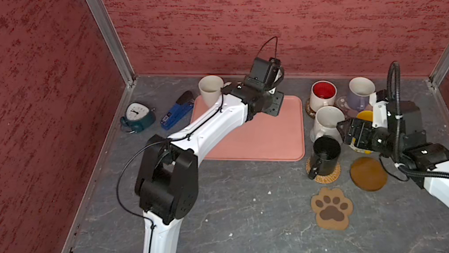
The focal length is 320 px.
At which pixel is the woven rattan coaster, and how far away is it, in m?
(329, 178), 0.972 m
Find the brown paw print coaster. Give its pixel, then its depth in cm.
(332, 208), 91.2 cm
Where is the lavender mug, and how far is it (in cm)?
(360, 88), 113.6 cm
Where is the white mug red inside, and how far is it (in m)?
(323, 93), 1.087 m
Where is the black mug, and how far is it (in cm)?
(326, 150), 96.5 cm
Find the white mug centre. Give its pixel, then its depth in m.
(327, 118), 1.033 m
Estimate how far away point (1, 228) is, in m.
0.679
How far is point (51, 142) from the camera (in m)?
0.842
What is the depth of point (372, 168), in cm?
99.7
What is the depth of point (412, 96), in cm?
118.1
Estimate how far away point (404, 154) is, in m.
0.624
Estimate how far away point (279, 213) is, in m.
0.904
